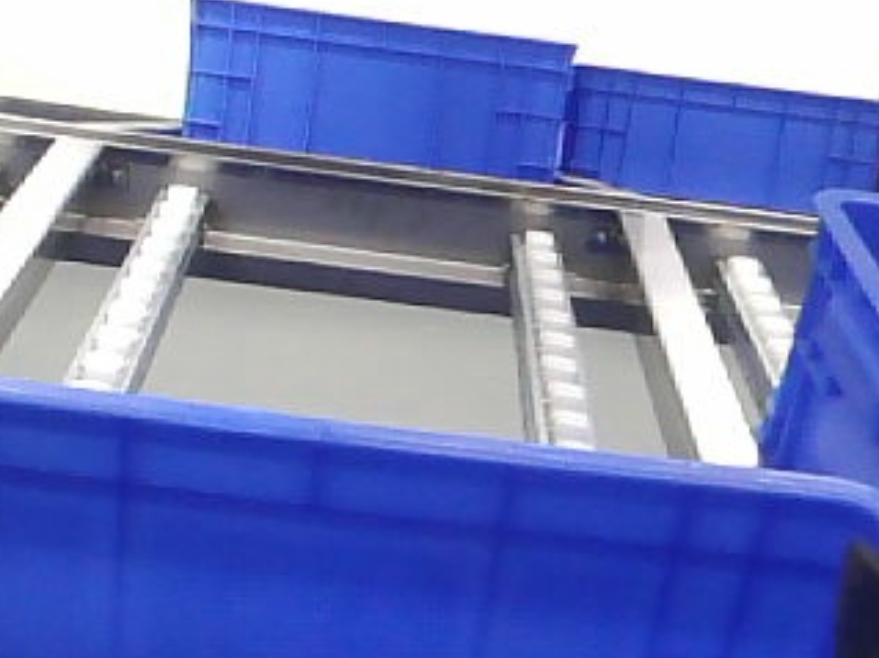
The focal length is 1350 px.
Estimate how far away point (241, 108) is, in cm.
151.4
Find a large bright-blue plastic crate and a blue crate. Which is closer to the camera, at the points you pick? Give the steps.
Large bright-blue plastic crate: at (282, 78), depth ≈ 150.7 cm
Blue crate: at (643, 133), depth ≈ 186.3 cm
Comparison: 150.7 < 186.3
Answer: large bright-blue plastic crate
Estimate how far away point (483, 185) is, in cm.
117.8
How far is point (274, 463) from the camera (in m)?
0.486
